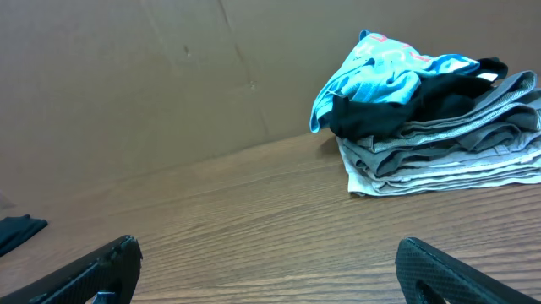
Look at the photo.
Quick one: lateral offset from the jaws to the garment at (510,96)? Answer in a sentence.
Taken left-right from the claw, the garment at (510,96) is located 0.288 metres to the right.
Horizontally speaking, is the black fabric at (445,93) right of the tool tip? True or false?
true
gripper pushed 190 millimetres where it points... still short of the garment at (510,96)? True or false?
true
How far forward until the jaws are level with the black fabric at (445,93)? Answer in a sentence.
To be level with the black fabric at (445,93), the gripper must still advance 0.269 metres.
